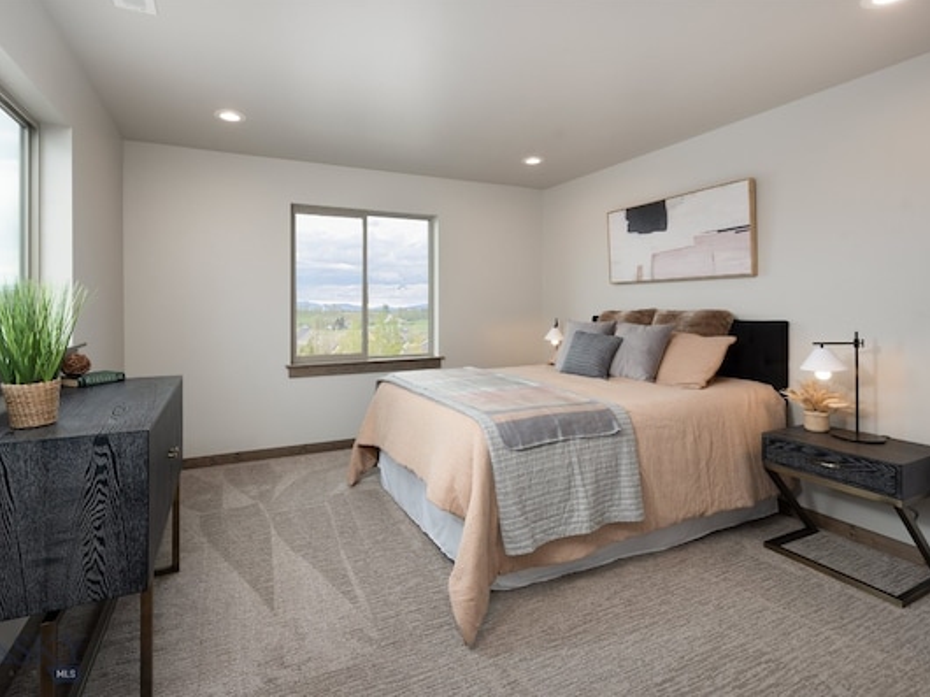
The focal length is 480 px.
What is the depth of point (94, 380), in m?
2.045
